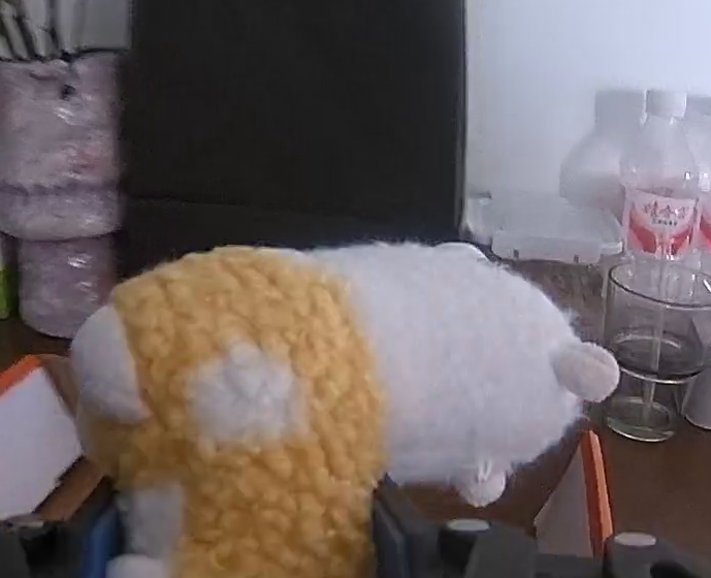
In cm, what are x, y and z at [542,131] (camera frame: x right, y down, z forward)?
(15.6, -12.9, 61.5)

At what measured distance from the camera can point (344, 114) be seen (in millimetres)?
528

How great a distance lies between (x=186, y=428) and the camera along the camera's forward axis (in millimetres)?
118

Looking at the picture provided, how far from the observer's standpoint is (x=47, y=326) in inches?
25.17

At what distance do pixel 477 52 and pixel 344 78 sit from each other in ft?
0.461

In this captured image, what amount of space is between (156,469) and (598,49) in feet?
1.842

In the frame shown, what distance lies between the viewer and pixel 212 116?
0.551 m

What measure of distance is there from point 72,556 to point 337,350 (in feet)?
0.183

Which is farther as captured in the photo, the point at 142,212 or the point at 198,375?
the point at 142,212

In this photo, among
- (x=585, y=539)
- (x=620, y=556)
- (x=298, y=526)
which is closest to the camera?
(x=620, y=556)

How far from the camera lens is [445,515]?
15.91 inches

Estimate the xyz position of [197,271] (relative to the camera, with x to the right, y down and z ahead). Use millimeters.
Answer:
(-28, -3, 134)

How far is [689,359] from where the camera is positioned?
52.1 centimetres

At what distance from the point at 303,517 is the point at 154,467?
2.5 cm

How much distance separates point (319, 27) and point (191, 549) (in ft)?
1.521

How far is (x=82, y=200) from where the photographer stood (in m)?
0.590

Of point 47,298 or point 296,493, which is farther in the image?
point 47,298

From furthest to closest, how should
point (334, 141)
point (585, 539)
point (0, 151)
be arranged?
point (0, 151) → point (334, 141) → point (585, 539)

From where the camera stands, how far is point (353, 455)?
123 mm

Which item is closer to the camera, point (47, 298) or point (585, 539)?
point (585, 539)

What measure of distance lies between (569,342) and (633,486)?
1.161ft

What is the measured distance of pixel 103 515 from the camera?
0.373 ft

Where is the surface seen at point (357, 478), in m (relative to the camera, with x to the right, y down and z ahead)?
(0.001, 0.031, 0.122)
